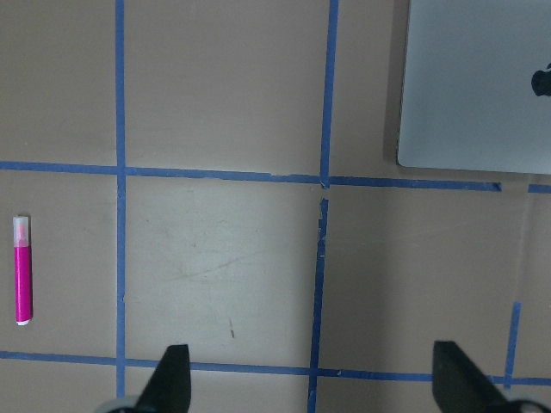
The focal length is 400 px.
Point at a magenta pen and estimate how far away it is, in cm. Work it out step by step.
Pixel: (21, 249)
Opposite edges: (20, 216), (24, 324)
Size in pixels = sqrt((24 - 20)**2 + (324 - 216)**2) = 108 px
Real size ~ 13.3 cm
Depth = focal length * real size / size in pixels = 400 * 13.3 / 108 = 49.3 cm
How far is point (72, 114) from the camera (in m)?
0.464
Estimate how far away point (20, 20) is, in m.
0.452
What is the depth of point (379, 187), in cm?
46.8
